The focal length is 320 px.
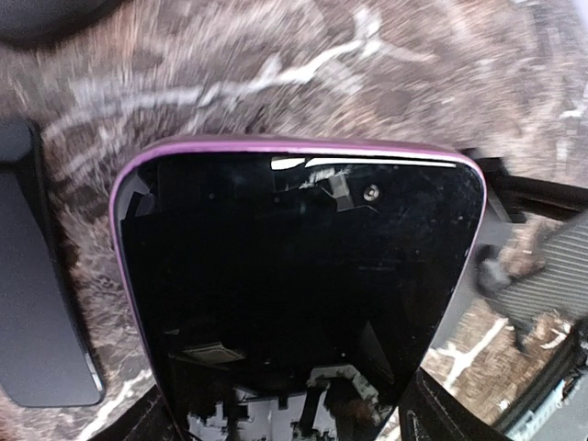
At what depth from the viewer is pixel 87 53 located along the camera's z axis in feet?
0.38

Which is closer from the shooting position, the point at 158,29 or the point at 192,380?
the point at 192,380

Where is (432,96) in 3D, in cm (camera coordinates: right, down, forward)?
(8.6, -7.3, 16.2)

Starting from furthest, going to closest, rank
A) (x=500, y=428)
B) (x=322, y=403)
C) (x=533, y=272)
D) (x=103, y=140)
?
(x=500, y=428) > (x=103, y=140) > (x=533, y=272) > (x=322, y=403)

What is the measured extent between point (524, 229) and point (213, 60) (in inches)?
9.39

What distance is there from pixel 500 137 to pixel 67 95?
26.0cm

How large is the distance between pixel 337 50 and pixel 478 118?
0.345 ft

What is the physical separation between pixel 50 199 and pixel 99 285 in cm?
4.6

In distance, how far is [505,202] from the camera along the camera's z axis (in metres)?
0.16

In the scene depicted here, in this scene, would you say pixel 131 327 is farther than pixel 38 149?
Yes

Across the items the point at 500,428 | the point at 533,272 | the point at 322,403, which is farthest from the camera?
the point at 500,428

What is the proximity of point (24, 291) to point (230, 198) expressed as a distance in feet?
0.45

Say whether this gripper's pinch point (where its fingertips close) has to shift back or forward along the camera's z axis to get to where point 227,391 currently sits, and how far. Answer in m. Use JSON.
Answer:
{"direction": "back", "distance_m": 0.026}

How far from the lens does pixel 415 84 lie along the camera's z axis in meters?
0.16

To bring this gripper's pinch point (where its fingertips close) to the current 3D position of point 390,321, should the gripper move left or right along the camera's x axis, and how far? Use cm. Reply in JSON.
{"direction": "right", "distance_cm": 2.0}

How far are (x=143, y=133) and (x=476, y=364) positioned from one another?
265 millimetres

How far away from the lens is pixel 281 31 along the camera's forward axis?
0.14m

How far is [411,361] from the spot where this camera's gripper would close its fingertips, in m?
0.04

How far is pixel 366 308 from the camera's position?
0.06 meters

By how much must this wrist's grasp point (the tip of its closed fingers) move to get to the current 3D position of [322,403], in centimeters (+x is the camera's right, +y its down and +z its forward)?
(0.7, -0.6, -2.0)

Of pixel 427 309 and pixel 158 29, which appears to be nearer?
pixel 427 309

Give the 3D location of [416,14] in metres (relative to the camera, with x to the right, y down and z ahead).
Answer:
(0.082, -0.129, 0.156)

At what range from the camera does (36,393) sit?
11.3 cm

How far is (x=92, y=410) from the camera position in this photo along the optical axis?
5.07 inches

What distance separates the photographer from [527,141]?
189mm

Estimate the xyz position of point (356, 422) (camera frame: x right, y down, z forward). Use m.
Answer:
(0.021, 0.059, 0.078)

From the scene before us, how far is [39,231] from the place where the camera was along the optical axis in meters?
0.11
